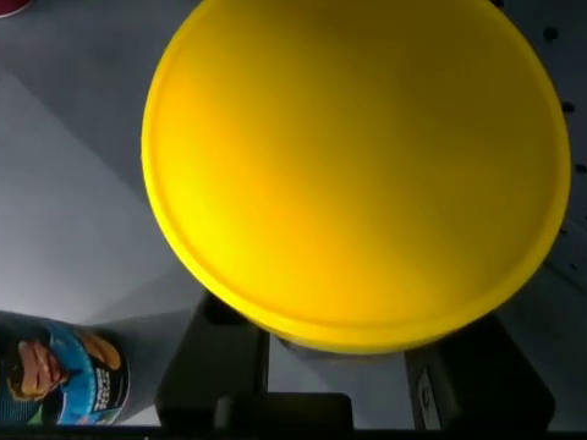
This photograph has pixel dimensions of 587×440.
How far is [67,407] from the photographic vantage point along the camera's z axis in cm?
17.3

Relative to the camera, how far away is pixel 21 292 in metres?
0.259

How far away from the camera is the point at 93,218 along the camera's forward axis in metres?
0.278

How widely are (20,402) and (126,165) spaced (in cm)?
18.4

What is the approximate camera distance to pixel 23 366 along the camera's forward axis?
0.484ft

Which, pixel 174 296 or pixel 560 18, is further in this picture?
pixel 174 296

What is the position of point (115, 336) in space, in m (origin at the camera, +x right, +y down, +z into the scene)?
(-0.110, 0.073, 0.248)

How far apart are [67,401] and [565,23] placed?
0.846 ft

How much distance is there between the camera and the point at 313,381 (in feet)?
0.779

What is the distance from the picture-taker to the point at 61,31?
0.341m

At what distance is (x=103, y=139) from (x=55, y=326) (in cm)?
16.1

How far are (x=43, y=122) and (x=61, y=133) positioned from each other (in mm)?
19

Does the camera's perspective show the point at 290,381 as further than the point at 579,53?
Yes

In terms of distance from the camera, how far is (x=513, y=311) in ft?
0.829

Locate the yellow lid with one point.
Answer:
(354, 171)

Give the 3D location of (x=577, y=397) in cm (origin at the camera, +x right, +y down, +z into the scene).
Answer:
(16.9, 10.5, 23.4)

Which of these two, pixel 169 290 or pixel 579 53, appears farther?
pixel 169 290

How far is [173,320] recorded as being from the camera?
251 mm
